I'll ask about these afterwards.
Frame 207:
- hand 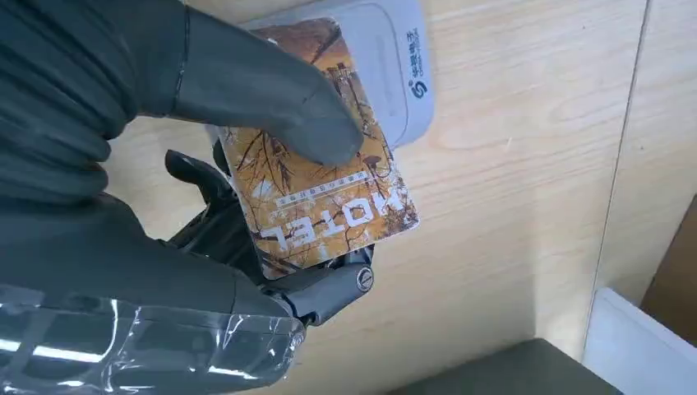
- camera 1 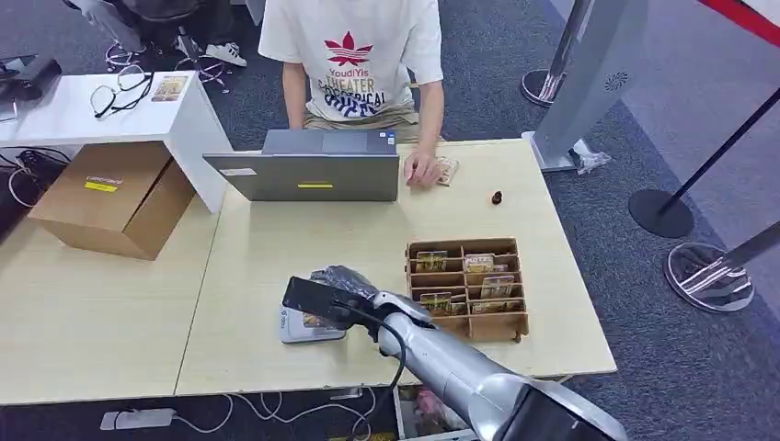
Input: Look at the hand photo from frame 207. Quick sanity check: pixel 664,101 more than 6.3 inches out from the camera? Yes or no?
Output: yes
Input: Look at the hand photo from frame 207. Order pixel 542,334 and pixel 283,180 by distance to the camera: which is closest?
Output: pixel 283,180
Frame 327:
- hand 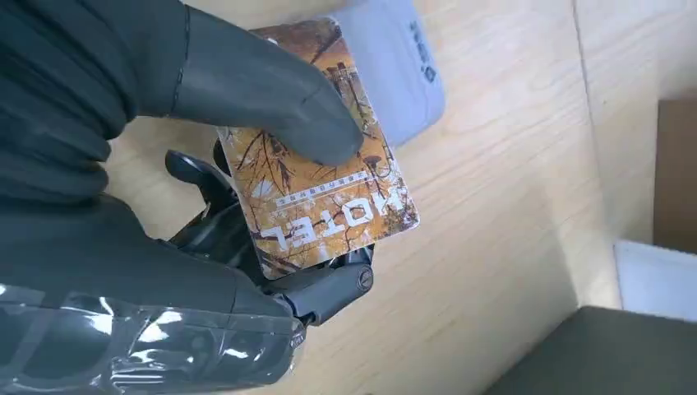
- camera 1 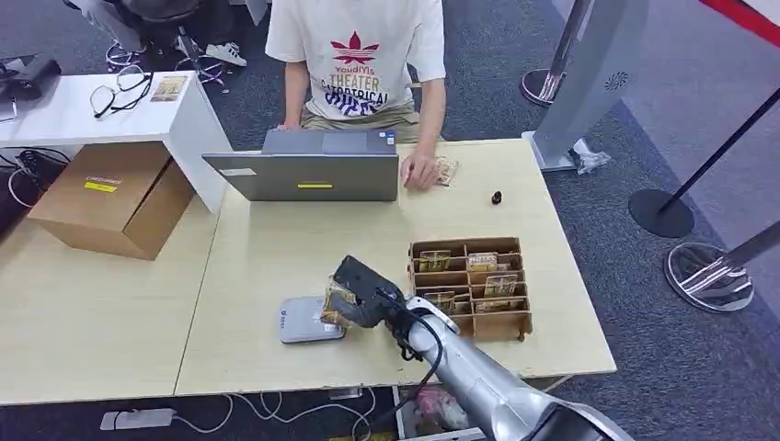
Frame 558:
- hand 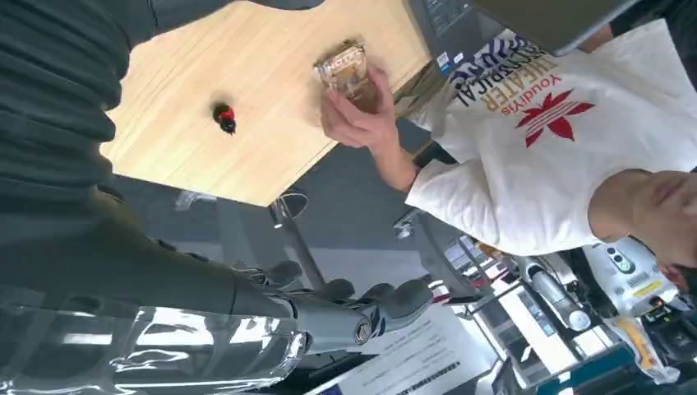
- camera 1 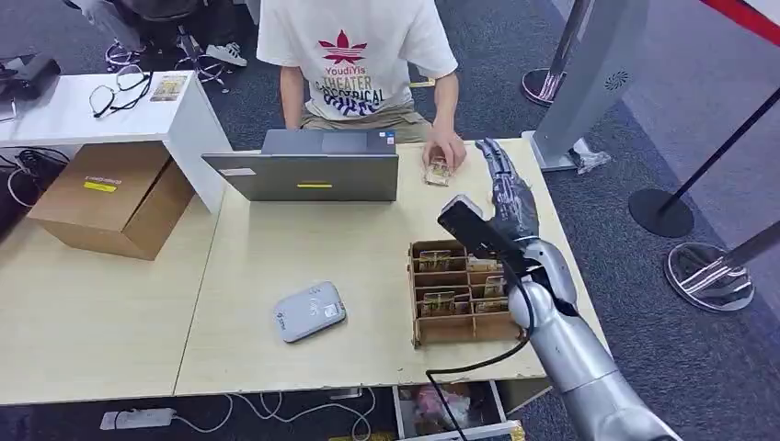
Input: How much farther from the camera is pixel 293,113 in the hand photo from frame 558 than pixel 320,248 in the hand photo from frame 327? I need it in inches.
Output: 13.5 inches
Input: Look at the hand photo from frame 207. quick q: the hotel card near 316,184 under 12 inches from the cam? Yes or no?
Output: yes
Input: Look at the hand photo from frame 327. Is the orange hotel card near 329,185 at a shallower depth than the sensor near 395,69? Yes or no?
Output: yes
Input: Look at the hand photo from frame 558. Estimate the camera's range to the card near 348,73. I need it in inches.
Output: 17.8 inches
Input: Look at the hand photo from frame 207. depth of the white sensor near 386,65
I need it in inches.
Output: 7.6 inches
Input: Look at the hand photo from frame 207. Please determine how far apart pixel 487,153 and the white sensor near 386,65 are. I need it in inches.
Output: 4.8 inches
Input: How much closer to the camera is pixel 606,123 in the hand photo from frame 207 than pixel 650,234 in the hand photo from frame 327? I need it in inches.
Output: 6.5 inches
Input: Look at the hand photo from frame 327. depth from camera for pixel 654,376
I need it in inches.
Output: 9.9 inches
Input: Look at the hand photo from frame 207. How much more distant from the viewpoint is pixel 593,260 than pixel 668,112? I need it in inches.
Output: 2.9 inches
